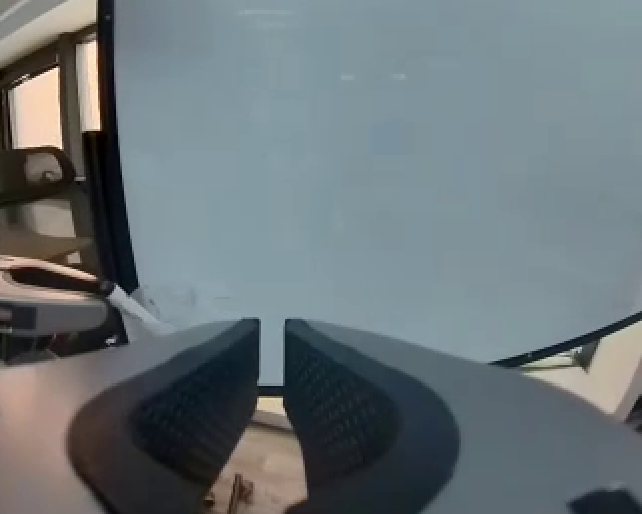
Next: the spot at pixel (476,239) or the spot at pixel (55,177), which is closer to the camera?
Answer:
the spot at pixel (476,239)
What is the distance between the camera and the spot at pixel (374,141)?
Answer:
271 mm
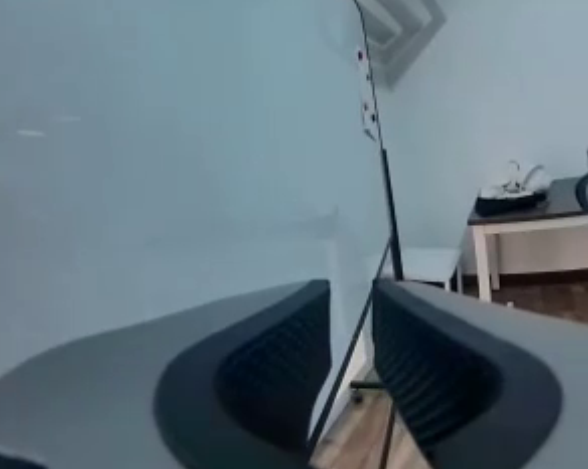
Next: the spot at pixel (444,155) or the spot at pixel (170,113), which is closer to the camera?
Answer:
the spot at pixel (170,113)
What is the distance between the camera and the spot at pixel (450,244)?
Answer:
2057 mm
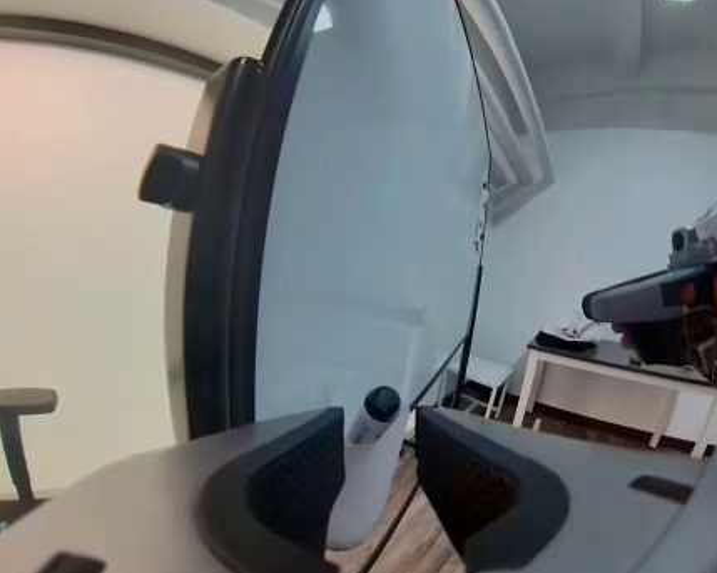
Next: the spot at pixel (472,136) or the spot at pixel (527,209), which is closer to the camera?
Answer:
the spot at pixel (472,136)
What is the distance between the camera and the spot at pixel (595,179)?
Answer:
1431 mm
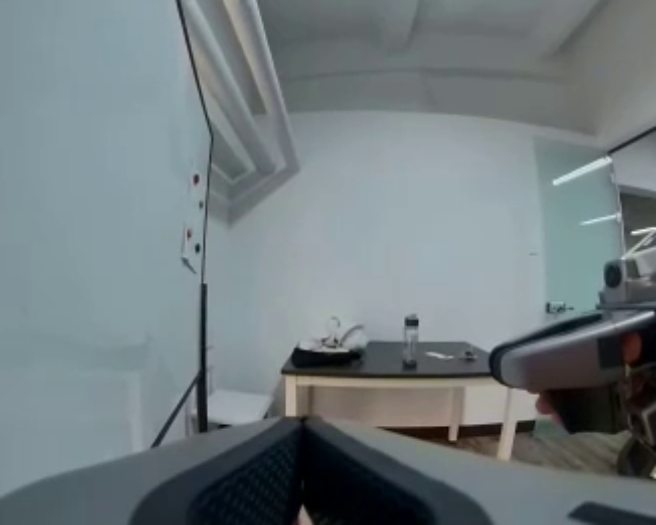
Next: the spot at pixel (53,316) or the spot at pixel (381,161), which is closer to the camera?
Answer:
the spot at pixel (53,316)
What is the distance between the camera and the spot at pixel (188,228)?
Answer:
788 mm
